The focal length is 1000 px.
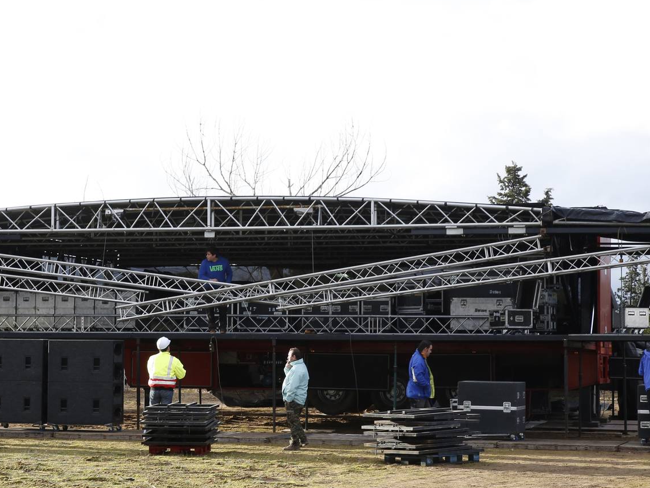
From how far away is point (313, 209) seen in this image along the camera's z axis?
65.8 ft

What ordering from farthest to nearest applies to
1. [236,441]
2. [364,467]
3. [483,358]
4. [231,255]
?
[231,255] → [483,358] → [236,441] → [364,467]

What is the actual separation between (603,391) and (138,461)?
50.6 feet

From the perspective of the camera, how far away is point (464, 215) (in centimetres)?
1941

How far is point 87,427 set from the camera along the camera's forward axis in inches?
760

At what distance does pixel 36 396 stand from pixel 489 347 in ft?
27.6

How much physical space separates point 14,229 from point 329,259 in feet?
26.1

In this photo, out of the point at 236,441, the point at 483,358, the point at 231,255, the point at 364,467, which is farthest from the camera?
the point at 231,255

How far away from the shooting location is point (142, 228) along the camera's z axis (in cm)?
2033

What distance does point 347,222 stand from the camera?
20.7 metres

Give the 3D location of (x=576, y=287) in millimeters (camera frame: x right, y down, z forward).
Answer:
(5334, 930, 21421)

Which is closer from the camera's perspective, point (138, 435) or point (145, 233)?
point (138, 435)

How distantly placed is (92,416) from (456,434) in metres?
6.91

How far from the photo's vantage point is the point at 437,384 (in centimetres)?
1953

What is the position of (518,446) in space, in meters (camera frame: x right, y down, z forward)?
(3.04, 3.18, 15.85)

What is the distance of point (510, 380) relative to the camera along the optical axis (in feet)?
63.3

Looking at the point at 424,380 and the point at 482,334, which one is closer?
the point at 424,380

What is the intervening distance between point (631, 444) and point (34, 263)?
14384 mm

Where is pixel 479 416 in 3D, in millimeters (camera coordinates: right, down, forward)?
(2529, 2820, 16447)

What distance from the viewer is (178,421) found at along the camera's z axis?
14.1 metres

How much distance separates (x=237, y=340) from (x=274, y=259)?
5.78m

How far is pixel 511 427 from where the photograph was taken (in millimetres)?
16287

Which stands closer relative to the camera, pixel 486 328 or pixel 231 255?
pixel 486 328
